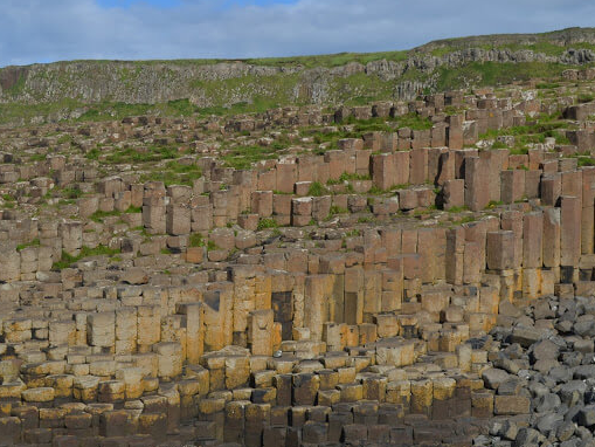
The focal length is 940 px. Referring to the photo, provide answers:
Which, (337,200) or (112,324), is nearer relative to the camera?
(112,324)

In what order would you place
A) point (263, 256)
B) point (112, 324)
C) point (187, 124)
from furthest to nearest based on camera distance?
point (187, 124), point (263, 256), point (112, 324)

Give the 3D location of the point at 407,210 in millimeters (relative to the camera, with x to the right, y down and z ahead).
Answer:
(3981, -488, 34328)

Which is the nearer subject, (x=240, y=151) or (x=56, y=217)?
(x=56, y=217)

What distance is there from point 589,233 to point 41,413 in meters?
21.0

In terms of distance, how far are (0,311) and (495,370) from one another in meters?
13.4

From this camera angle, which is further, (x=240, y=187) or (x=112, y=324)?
(x=240, y=187)

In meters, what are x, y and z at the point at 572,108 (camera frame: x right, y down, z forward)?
(12.16, -5.10, 42.06)

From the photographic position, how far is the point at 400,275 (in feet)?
96.1

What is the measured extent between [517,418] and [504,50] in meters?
55.3

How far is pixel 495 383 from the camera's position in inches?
1010

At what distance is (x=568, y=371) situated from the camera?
87.0ft

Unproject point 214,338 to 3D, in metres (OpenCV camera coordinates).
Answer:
(-2.21, 3.07, 25.15)

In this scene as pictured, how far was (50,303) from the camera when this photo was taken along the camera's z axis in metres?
24.9

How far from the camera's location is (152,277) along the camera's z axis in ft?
87.1

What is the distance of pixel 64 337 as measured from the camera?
22.9m

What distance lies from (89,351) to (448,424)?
925 cm

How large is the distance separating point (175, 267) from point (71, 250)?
144 inches

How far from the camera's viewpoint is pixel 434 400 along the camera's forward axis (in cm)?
2483

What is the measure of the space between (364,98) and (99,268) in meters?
52.1

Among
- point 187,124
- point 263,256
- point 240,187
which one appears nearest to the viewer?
point 263,256

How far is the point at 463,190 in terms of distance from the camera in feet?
114

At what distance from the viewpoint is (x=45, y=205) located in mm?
33713
